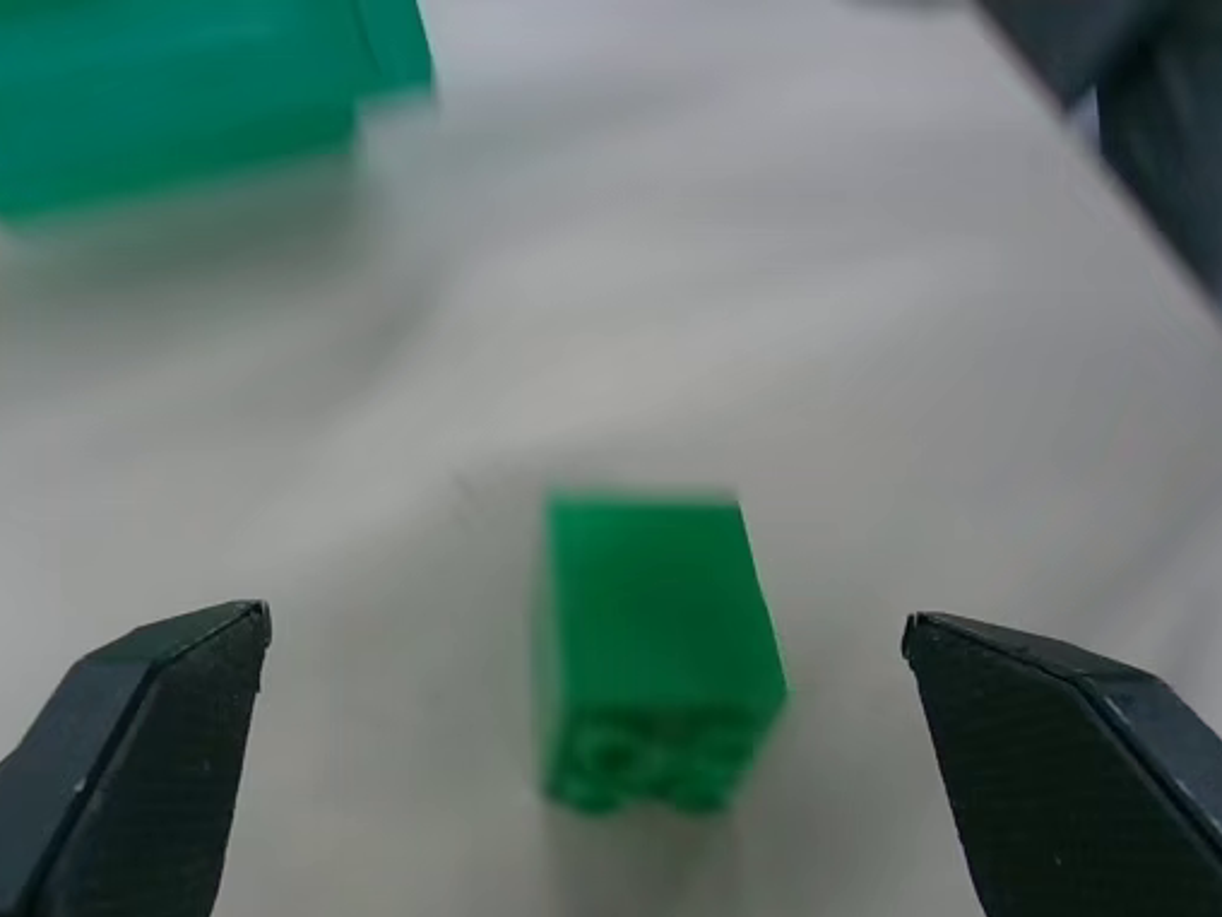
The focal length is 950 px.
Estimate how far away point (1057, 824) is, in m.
0.07
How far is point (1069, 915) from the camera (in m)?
0.07
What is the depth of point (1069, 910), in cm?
7.3
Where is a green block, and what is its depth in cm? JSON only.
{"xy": [655, 646], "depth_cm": 12.9}
